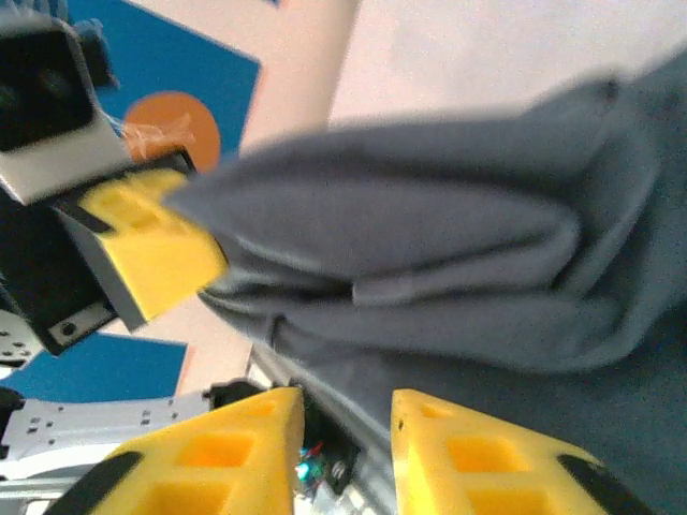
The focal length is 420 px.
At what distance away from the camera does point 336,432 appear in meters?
0.505

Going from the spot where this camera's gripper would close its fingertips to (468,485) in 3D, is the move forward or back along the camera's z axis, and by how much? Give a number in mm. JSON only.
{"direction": "back", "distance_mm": 36}

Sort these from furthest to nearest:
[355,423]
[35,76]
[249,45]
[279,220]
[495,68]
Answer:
1. [249,45]
2. [355,423]
3. [495,68]
4. [35,76]
5. [279,220]

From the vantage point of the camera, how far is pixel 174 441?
0.068 m

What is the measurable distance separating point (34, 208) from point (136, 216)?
5.0cm

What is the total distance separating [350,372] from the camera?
6.29 inches

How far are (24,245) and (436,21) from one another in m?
0.519

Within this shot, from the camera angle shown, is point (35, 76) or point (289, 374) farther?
point (289, 374)

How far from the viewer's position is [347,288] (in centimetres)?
15.4

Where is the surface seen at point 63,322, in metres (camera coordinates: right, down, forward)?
(-0.120, 0.028, 0.181)

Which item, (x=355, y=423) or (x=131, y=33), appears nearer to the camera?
(x=355, y=423)

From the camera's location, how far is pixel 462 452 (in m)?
0.072

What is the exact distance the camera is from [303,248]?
5.48 inches

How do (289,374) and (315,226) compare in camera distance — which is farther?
(289,374)

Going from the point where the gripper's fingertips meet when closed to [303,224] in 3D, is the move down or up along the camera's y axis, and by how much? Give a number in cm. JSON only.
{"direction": "up", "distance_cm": 4.4}

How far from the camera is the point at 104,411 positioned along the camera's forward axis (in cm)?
44.4

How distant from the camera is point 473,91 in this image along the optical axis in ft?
1.422

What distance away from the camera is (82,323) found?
7.35 inches

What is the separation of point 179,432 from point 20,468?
468 millimetres

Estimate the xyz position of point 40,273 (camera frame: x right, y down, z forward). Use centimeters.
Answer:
(-12.2, 0.6, 16.9)

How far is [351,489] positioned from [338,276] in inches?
16.12

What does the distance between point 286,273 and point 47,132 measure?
115 mm

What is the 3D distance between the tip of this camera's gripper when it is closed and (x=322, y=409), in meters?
0.477

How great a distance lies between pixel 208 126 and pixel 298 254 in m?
0.677

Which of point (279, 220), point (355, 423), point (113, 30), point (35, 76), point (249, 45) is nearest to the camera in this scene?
point (279, 220)

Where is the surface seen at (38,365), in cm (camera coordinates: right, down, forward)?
(-48.0, 17.1, 66.0)

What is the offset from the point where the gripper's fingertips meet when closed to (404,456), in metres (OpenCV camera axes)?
(0.011, 0.005, -0.013)
